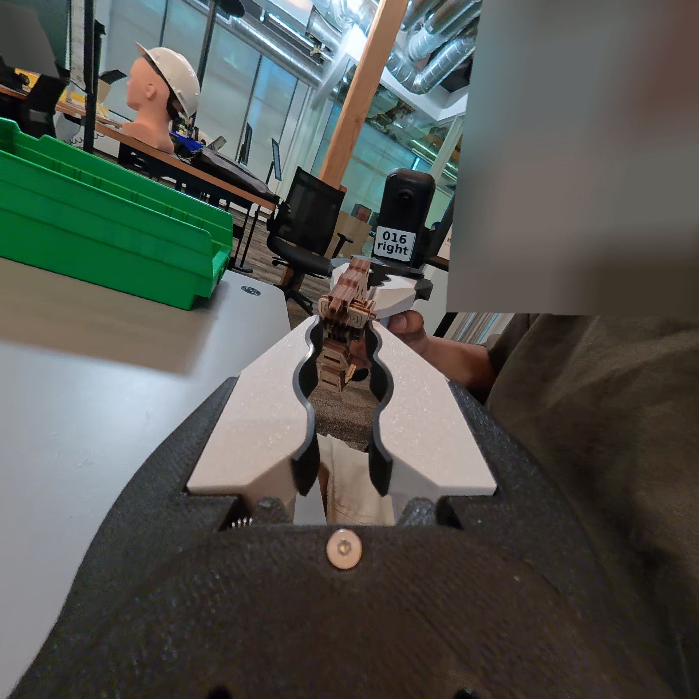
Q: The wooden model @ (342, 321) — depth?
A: around 5.3 inches
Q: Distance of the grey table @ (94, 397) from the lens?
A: around 8.0 inches
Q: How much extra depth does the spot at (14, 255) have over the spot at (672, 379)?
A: around 4.6 inches
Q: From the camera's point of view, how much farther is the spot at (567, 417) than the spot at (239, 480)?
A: around 6.3 inches
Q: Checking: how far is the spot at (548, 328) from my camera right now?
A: around 11.1 inches
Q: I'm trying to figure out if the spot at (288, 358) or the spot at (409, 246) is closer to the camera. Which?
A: the spot at (288, 358)
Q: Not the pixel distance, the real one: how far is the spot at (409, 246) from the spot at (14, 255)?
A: around 15.6 inches
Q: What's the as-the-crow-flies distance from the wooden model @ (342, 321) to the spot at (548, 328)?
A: around 9.6 inches
